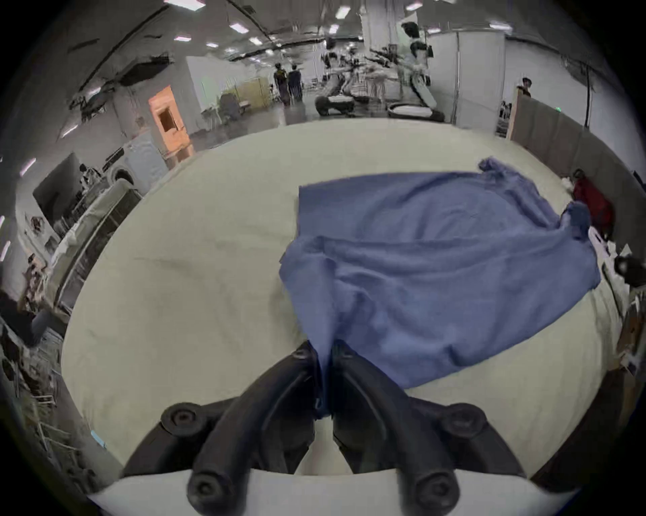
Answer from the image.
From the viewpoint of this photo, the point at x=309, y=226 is 0.26 m away.
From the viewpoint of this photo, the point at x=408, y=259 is 0.19 m away.
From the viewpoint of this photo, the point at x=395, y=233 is 0.21 m away.
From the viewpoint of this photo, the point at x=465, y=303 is 0.15 m away.
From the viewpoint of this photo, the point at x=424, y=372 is 0.12 m away.
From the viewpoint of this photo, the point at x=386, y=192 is 0.28 m away.
